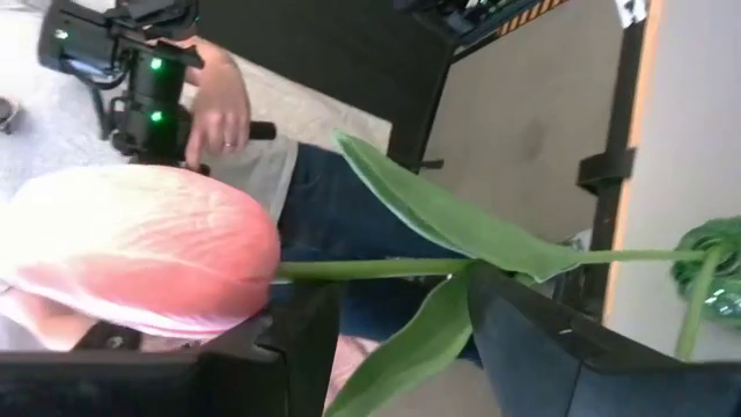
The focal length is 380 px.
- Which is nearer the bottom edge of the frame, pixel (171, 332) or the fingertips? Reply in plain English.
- Pixel (171, 332) is nearer the bottom of the frame than the fingertips.
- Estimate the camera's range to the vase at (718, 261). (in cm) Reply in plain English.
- The distance from the camera to the vase at (718, 261) is 19.1 cm.
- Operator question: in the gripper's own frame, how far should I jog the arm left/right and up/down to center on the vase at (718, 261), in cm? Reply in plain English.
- Aligning the claw with the vase at (718, 261) in gripper coordinates takes 16.8 cm right and 3.5 cm down.
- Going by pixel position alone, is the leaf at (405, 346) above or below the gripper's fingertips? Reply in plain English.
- The leaf at (405, 346) appears below the gripper's fingertips in the frame.
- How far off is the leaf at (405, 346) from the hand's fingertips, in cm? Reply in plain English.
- Measured at the fingertips, my distance to the leaf at (405, 346) is 2.1 cm.
